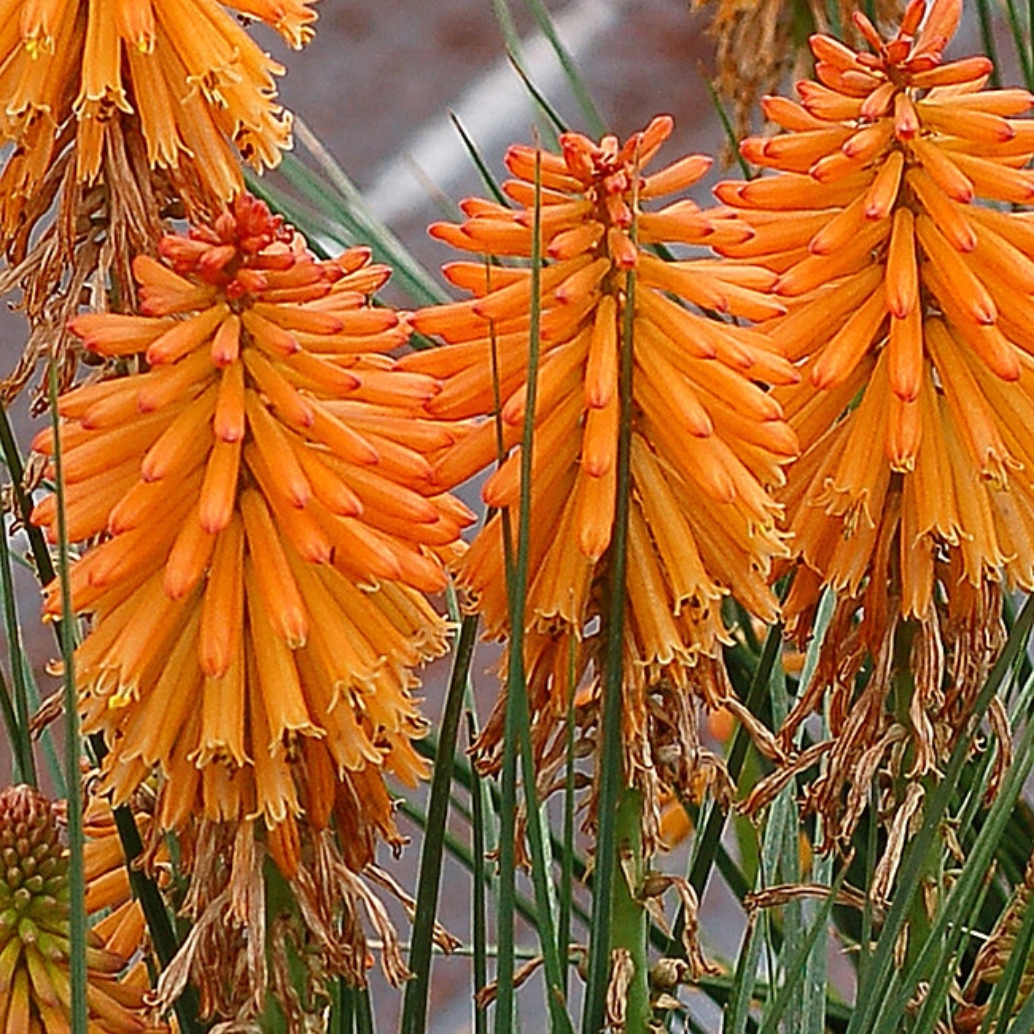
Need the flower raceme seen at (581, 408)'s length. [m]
About 0.110 m.
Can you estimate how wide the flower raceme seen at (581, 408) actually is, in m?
About 0.068 m.
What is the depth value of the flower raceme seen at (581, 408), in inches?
About 23.1 in.
